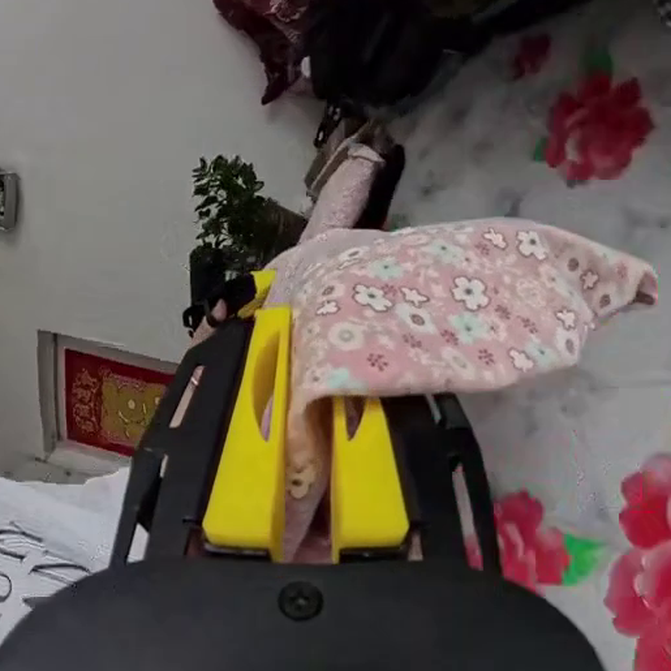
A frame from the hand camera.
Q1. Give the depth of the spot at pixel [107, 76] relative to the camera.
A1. Estimated at 86.0 cm.

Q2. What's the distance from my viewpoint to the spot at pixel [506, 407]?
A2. The depth is 31.3 cm.

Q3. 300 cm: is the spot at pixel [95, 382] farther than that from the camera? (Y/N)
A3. N.

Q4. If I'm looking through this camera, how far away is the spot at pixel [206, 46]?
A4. The depth is 90.9 cm.

